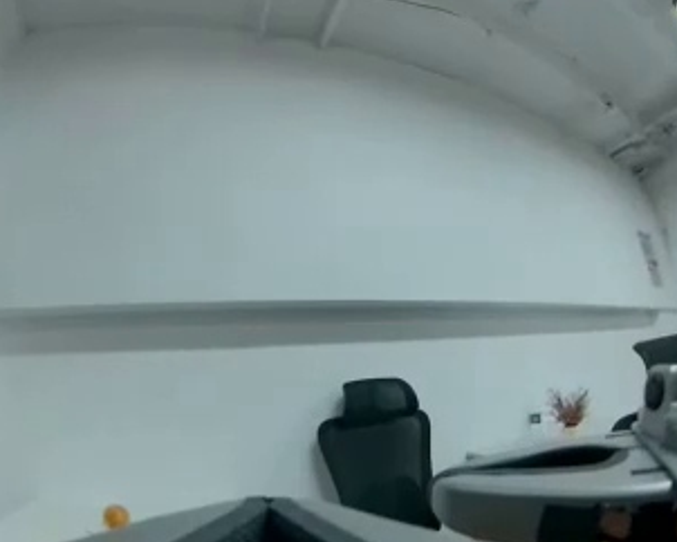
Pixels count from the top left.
Which is further into the scene, the surface at (483, 135) or the surface at (133, 131)? Answer in a sentence.
Answer: Ranking the surface at (483, 135) and the surface at (133, 131) by depth, the farther comes out as the surface at (483, 135).
Which is further into the scene, the surface at (106, 117) or the surface at (66, 278)? Answer in a sentence.
Answer: Ranking the surface at (106, 117) and the surface at (66, 278) by depth, the farther comes out as the surface at (106, 117).
Which is further into the scene, the surface at (297, 316) or the surface at (187, 32)? Answer in a sentence.
Answer: Ranking the surface at (297, 316) and the surface at (187, 32) by depth, the farther comes out as the surface at (187, 32).
From the surface at (66, 278), how far is the surface at (187, 32)? Measure in m. Answer in a sentence.
Answer: Between the surface at (66, 278) and the surface at (187, 32), the distance is 1.52 metres.
Estimate depth: the surface at (308, 207). Measure in m. Answer in a sentence.
Answer: Seen from the camera, the surface at (308, 207) lies at a depth of 1.44 metres.
Estimate the distance that separates the surface at (297, 316) and the surface at (308, 207). Measure in m. Answer in a sentence.
Answer: The actual distance between the surface at (297, 316) and the surface at (308, 207) is close to 0.47 metres.
